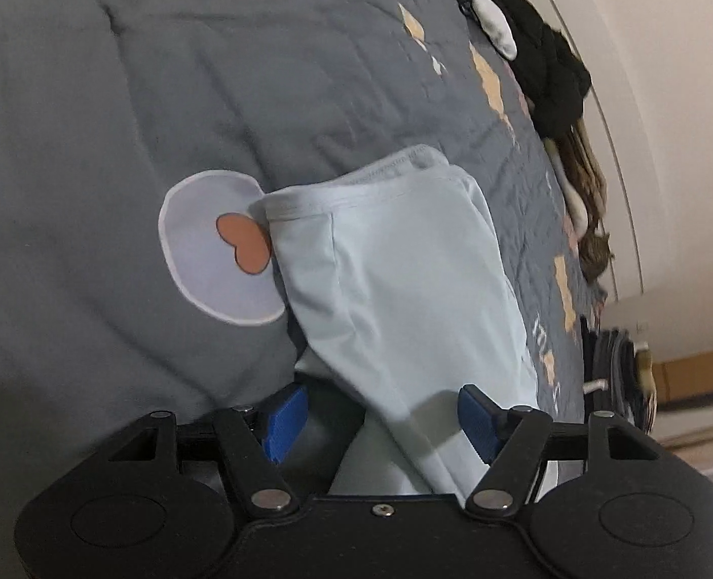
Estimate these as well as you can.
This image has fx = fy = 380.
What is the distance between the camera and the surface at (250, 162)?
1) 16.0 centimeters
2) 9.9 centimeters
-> 1
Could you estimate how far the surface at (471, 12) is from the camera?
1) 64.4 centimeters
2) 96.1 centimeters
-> 1
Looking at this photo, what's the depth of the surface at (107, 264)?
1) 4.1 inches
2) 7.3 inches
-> 1
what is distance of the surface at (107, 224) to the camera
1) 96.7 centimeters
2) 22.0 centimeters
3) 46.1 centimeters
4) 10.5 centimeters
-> 4
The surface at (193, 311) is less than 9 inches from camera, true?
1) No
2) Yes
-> 2
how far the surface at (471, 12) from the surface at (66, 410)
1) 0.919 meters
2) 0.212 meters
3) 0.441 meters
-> 1
